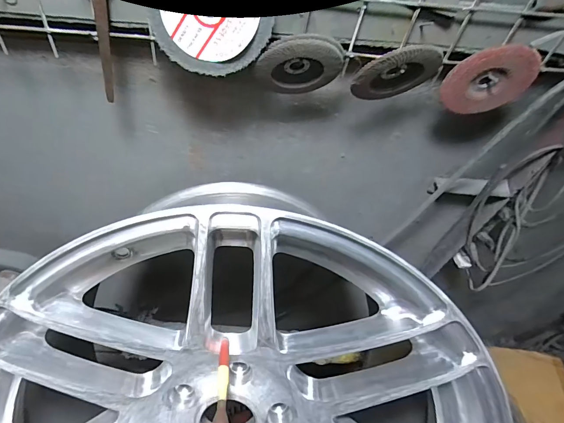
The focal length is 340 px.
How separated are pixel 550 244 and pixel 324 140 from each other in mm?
613

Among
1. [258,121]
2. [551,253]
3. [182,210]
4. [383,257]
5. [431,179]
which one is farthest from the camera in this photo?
[551,253]

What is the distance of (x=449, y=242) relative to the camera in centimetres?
72.2

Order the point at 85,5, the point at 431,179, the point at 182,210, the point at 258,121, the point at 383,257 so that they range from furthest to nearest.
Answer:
the point at 431,179
the point at 258,121
the point at 85,5
the point at 383,257
the point at 182,210

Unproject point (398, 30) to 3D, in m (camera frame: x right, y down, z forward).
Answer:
(0.119, -0.189, 0.372)

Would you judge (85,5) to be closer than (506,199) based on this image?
Yes

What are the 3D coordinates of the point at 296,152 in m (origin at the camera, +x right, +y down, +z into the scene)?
(0.021, -0.092, 0.539)

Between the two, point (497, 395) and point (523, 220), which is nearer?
point (497, 395)

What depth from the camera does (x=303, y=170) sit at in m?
0.563

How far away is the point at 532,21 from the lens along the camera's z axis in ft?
1.241

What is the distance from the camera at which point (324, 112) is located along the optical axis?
0.492m

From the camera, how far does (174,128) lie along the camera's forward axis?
1.623ft

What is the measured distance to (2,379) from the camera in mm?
287

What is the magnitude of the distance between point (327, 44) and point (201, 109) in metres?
0.203

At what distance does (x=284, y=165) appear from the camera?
0.553 metres

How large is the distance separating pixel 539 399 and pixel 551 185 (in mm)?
552

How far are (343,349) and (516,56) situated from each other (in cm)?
33.9

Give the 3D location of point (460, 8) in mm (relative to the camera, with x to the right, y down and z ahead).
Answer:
(171, -197, 354)

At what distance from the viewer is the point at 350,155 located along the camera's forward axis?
55.2cm

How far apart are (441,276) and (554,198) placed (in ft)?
1.472

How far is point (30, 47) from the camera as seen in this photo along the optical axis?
383 millimetres

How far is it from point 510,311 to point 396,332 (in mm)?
1111

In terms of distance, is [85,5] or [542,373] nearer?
[85,5]
